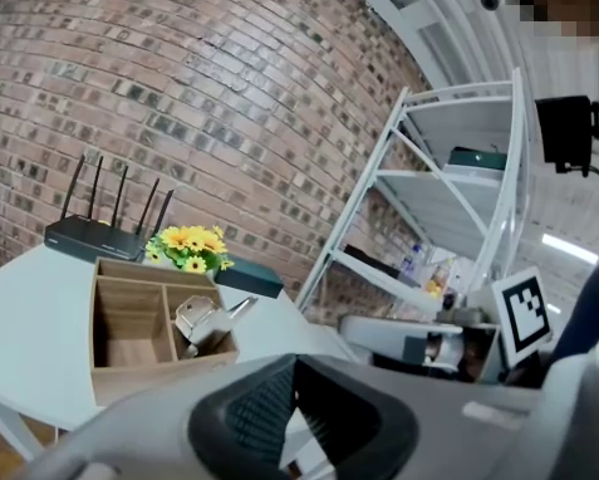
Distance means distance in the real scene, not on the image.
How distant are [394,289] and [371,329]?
477mm

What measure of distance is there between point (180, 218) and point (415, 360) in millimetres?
698

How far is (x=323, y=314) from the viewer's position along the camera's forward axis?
1.018 meters

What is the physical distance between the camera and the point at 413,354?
110 mm

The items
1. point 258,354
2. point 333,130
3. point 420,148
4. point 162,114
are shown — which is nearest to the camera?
point 258,354

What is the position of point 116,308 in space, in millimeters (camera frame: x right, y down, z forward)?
(-244, 85, 177)

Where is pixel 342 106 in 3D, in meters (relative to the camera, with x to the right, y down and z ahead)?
(0.188, -0.580, 0.739)

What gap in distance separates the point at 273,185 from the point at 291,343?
0.547m

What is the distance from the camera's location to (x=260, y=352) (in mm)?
351

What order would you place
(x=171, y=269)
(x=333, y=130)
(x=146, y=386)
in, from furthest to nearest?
(x=333, y=130), (x=171, y=269), (x=146, y=386)

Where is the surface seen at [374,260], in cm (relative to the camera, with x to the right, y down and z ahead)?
(28.4, 7.4, 68.8)

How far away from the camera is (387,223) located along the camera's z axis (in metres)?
1.065

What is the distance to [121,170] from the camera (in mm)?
446

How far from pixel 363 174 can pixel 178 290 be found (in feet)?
2.756

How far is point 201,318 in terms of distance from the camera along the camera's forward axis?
0.667 feet

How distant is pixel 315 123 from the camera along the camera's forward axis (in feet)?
2.334

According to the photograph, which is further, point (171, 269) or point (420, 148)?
point (420, 148)

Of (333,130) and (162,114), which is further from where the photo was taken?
(333,130)

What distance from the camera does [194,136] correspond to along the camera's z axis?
0.534 metres

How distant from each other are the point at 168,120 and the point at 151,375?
0.683 metres

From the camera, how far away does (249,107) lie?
0.587 meters

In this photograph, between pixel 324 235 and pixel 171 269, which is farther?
pixel 324 235

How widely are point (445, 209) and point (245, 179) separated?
85.9 centimetres
